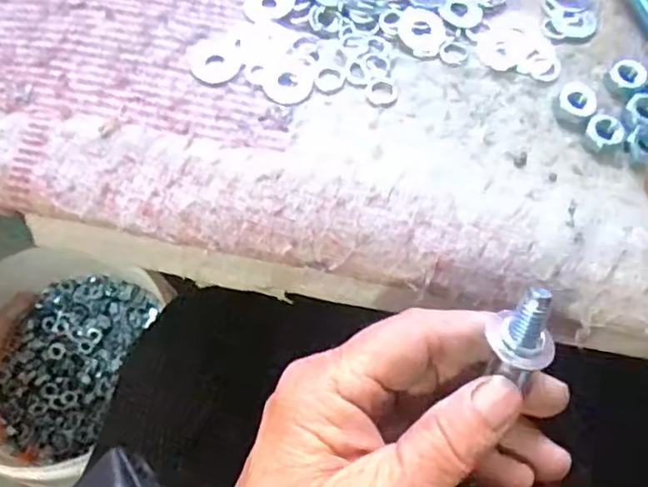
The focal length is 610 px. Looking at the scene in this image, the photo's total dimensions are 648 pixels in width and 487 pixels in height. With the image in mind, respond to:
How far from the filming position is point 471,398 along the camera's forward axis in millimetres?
183

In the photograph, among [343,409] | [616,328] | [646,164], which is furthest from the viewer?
[646,164]

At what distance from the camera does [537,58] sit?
0.906 ft

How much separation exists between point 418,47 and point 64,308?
0.502m

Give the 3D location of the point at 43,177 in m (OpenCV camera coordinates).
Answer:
(-0.112, -0.026, 0.242)

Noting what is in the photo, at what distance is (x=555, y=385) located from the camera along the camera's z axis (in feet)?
0.656

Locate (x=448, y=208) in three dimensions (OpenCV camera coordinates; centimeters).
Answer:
(5.0, -1.4, 24.2)

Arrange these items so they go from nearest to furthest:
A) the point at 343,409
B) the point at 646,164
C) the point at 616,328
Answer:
the point at 343,409 < the point at 616,328 < the point at 646,164

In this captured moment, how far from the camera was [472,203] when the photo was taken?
24.4cm

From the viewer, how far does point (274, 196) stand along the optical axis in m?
0.243

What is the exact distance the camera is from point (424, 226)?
0.784 ft

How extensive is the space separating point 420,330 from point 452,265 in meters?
0.054

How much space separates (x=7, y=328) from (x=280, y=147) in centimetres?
48.2

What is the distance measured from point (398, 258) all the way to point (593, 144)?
0.330 feet

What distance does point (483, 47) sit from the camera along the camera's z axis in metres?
0.280

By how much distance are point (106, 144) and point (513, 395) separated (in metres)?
0.181

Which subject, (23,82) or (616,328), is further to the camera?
(23,82)

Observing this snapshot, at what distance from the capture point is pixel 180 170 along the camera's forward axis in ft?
0.806

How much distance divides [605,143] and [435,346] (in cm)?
13.3

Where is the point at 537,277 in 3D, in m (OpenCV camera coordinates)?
(0.083, 0.013, 0.234)

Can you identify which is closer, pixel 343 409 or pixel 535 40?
pixel 343 409

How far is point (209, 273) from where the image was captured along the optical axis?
26.8 cm

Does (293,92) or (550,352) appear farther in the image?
(293,92)
